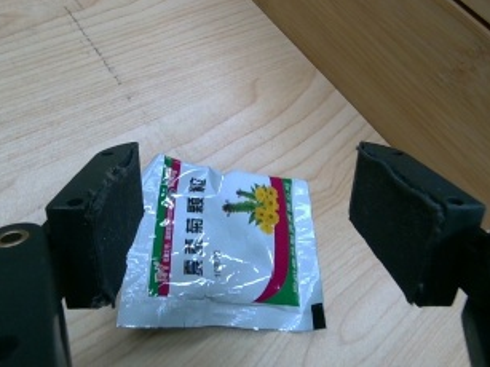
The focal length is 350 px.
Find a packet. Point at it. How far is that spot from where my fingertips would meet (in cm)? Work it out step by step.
Where the fingertips would meet: at (254, 198), depth: about 11.4 cm
Packet: at (224, 265), depth: about 13.6 cm
Forward = object depth - fingertip depth = 13.6 - 11.4 = 2.2 cm
Right of the fingertips: about -1.0 cm
Down from the fingertips: about 2.8 cm
Total distance = sqrt(forward^2 + right^2 + down^2) = sqrt(2.2^2 + (-1.0)^2 + 2.8^2) = 3.7 cm
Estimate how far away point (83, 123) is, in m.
0.163
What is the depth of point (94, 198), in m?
0.074
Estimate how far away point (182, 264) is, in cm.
13.2
